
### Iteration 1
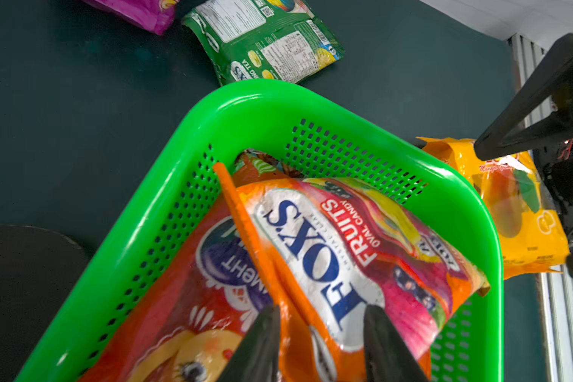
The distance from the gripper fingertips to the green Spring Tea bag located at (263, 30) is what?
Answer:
Roughly 11.3 inches.

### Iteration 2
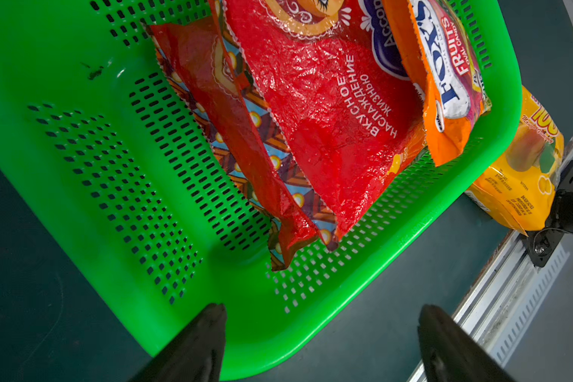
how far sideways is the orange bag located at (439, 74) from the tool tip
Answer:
Right 3.5 inches.
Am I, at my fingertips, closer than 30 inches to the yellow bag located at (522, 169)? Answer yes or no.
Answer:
Yes.

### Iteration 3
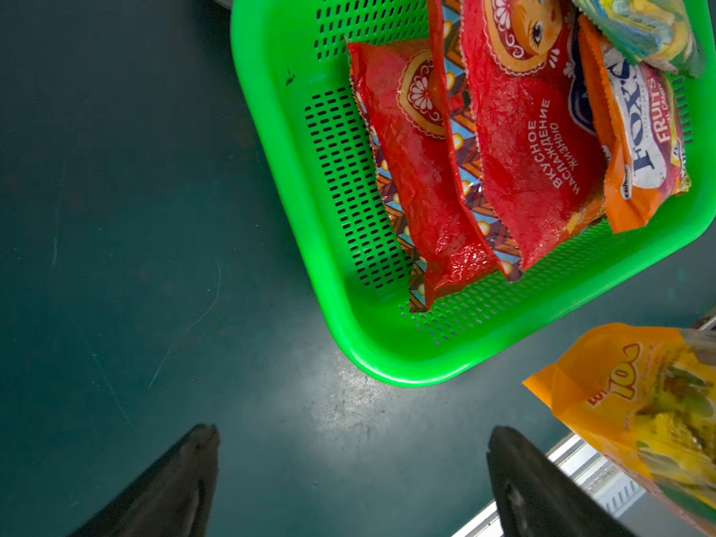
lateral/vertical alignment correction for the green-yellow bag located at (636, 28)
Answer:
Right 6.2 inches / up 4.8 inches.

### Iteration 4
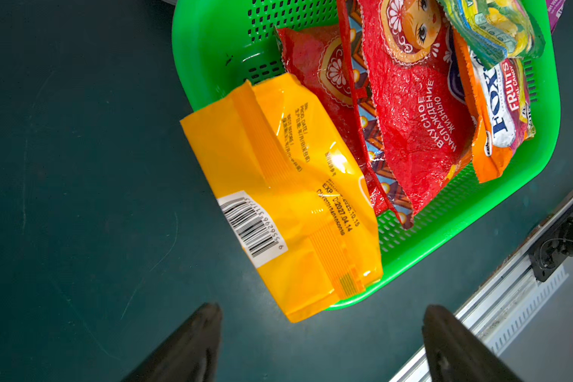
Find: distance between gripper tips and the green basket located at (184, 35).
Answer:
Roughly 6.8 inches.
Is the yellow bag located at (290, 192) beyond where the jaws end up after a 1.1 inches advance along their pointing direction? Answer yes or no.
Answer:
Yes.
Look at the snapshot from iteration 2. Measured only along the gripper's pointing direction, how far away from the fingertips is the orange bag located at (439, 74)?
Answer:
Roughly 5.6 inches.
